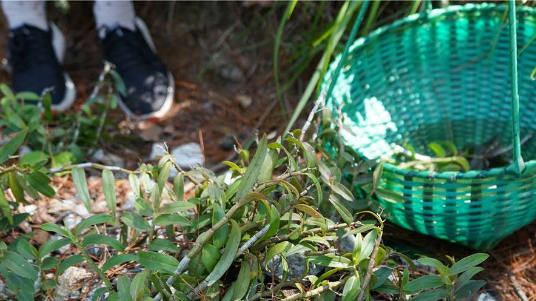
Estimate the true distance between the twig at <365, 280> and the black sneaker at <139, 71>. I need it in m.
approx. 0.71 metres
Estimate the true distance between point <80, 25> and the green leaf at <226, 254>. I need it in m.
approx. 0.92 metres
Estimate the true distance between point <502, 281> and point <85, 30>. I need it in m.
approx. 0.98 metres
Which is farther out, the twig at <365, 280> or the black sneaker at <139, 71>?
the black sneaker
